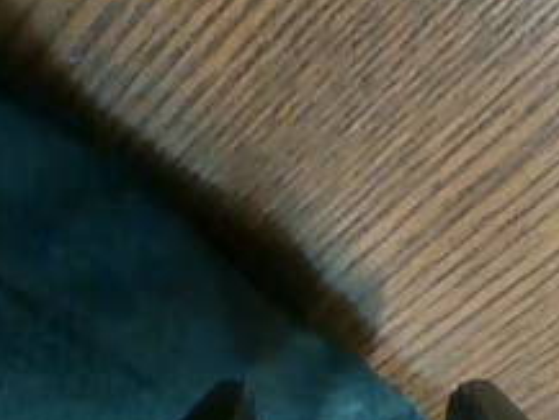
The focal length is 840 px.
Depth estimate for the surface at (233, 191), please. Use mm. around 93 mm
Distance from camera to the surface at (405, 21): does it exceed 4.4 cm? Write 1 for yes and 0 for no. 1
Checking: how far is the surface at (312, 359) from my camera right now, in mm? around 108 mm
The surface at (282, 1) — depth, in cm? around 7.8 cm
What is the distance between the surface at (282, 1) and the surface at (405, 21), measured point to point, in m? around 0.012 m
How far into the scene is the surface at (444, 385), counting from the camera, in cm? around 11.5 cm
